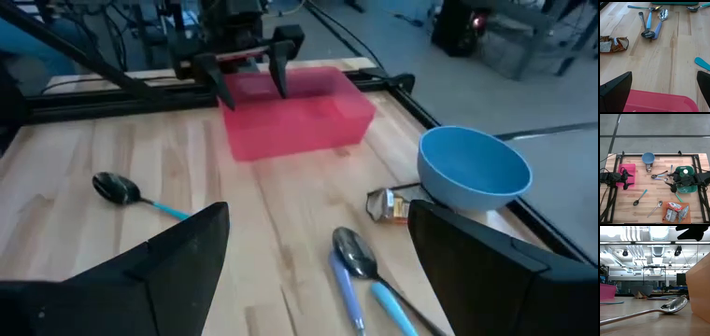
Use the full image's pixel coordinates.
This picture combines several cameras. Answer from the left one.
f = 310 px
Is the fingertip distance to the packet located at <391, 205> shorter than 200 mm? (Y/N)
N

